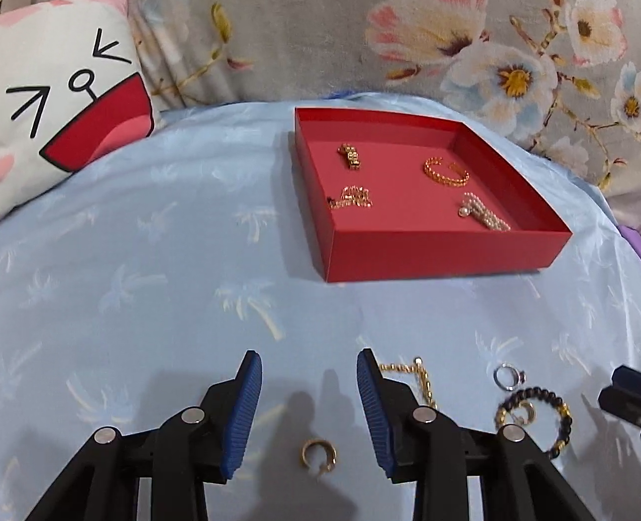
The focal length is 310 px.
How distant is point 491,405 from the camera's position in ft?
0.50

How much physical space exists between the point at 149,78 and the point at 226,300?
0.49m

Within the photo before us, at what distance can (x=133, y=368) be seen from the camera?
5.50 inches

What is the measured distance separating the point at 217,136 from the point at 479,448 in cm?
39.0

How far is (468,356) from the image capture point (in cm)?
17.9

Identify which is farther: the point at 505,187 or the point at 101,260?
the point at 505,187

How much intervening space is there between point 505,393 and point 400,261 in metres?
0.12

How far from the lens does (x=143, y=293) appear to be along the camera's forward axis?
180mm

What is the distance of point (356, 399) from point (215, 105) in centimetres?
48.4

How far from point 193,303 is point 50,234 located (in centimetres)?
18.7

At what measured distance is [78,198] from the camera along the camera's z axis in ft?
0.83

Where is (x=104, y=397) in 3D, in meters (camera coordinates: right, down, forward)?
(-0.116, 0.073, 0.122)

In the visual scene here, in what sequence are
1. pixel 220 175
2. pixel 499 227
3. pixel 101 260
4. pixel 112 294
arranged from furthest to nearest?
pixel 220 175, pixel 499 227, pixel 101 260, pixel 112 294

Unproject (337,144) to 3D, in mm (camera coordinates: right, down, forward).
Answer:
(22, -149, 374)

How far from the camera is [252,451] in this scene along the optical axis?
12.1 cm

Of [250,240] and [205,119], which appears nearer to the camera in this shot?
[250,240]

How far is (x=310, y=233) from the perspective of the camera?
0.25m

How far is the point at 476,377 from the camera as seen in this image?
16.7 centimetres

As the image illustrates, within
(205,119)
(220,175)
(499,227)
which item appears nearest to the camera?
(499,227)

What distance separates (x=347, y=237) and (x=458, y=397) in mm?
119

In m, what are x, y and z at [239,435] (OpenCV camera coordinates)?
(-0.022, 0.048, 0.072)

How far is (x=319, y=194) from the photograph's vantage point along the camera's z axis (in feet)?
0.73
